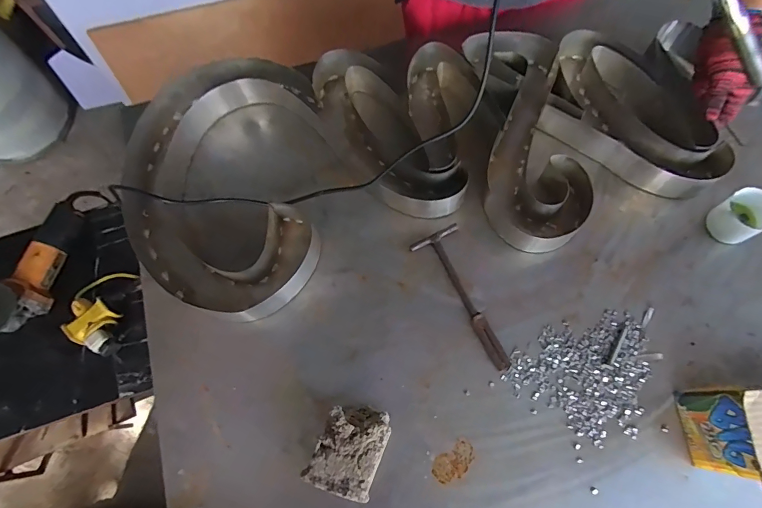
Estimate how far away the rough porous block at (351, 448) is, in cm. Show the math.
Endpoints: (366, 405), (336, 495)
Physical span ≈ 11.9 cm
Span in pixels = √((366 − 336)² + (495 − 405)²) = 95 px
Focal length ≈ 400 px
Depth = focal length × physical span / span in pixels = 400 × 11.9 / 95 = 50.1 cm
